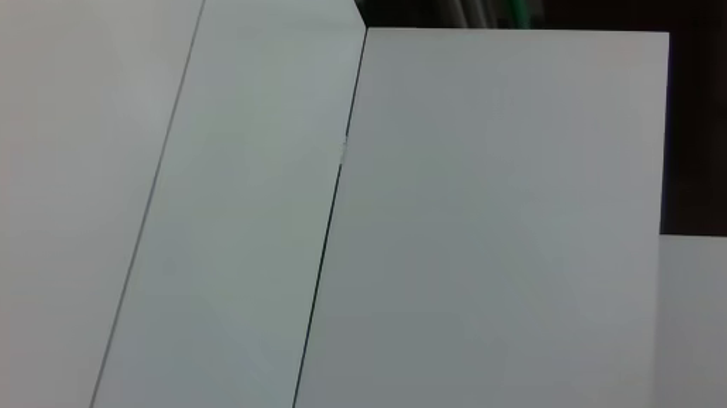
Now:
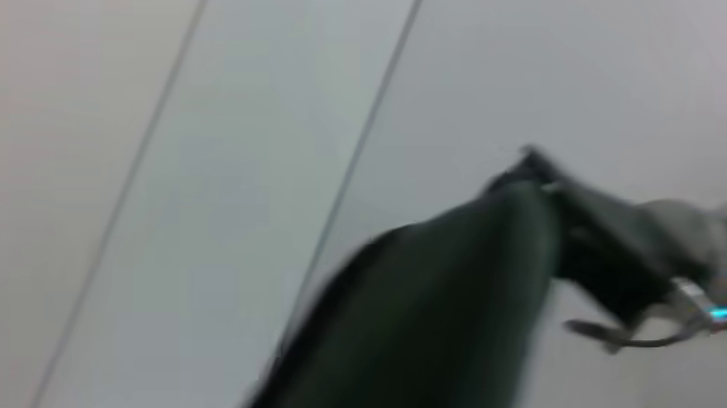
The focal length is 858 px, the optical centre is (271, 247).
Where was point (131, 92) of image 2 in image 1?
out of view
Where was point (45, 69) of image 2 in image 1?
out of view
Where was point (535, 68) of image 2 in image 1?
[458, 336]
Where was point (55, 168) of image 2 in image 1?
out of view
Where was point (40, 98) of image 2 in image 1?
out of view
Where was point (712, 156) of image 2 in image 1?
[645, 398]
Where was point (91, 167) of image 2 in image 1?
out of view
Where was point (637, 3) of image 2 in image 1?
[538, 263]
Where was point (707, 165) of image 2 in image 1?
out of view
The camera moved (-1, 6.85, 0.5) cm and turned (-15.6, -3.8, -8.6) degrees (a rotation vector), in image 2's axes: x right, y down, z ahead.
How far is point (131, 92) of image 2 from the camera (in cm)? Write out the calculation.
Same point in image 1: out of view, so can't triangulate
Estimated depth ≈ 63.7 cm
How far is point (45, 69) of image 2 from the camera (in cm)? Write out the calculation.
Same point in image 1: out of view, so can't triangulate
Estimated depth ≈ 56.6 cm
